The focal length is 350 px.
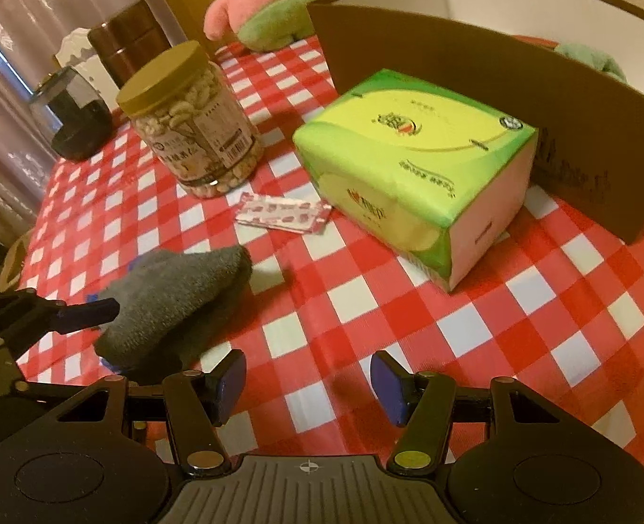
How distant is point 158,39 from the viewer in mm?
427

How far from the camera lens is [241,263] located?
0.767 feet

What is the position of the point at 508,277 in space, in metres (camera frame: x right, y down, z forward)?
(0.124, 0.009, 0.214)

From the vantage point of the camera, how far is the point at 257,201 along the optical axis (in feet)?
1.02

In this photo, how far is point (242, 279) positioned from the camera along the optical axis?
24.2 cm

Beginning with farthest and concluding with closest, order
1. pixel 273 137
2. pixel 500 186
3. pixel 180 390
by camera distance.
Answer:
pixel 273 137 > pixel 500 186 > pixel 180 390

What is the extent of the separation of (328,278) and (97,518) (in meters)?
0.22

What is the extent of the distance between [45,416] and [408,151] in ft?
0.63

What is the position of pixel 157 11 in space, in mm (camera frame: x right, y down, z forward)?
(-641, -1007, 1036)

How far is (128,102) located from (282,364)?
0.812 feet

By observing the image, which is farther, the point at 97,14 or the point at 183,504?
the point at 97,14

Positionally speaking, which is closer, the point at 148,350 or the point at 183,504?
the point at 183,504

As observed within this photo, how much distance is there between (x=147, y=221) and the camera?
356 millimetres

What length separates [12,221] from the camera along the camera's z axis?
55.92 inches

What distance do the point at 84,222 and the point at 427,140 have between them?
0.44 meters

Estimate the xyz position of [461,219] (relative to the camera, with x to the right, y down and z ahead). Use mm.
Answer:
(68, -21, 162)

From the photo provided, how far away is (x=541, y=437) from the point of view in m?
0.06

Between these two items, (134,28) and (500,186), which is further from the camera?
(134,28)

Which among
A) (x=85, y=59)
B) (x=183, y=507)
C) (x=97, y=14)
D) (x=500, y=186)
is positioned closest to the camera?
(x=183, y=507)

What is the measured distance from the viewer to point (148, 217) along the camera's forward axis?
1.181 ft

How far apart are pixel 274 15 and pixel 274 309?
1.467 ft

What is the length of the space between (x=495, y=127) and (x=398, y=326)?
0.14 m

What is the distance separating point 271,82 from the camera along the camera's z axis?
441mm
